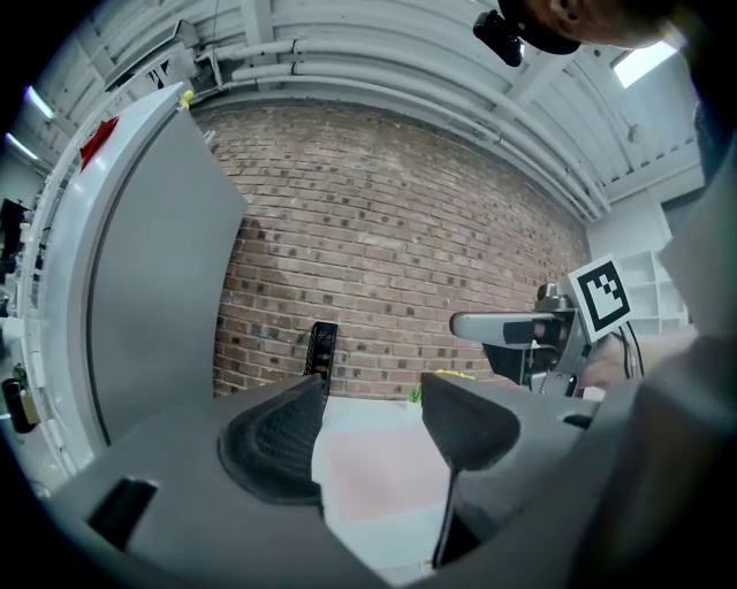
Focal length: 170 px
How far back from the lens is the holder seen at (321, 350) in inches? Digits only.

26.2

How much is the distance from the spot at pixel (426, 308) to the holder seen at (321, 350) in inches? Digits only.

19.3

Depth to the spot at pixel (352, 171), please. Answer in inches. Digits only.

30.9

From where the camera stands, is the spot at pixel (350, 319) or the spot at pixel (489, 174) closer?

spot at pixel (350, 319)

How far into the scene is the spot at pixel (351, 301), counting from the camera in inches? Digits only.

28.2

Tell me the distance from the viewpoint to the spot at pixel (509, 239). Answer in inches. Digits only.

36.6

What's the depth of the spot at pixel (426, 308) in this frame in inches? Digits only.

30.4

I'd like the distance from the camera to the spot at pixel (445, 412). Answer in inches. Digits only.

2.7

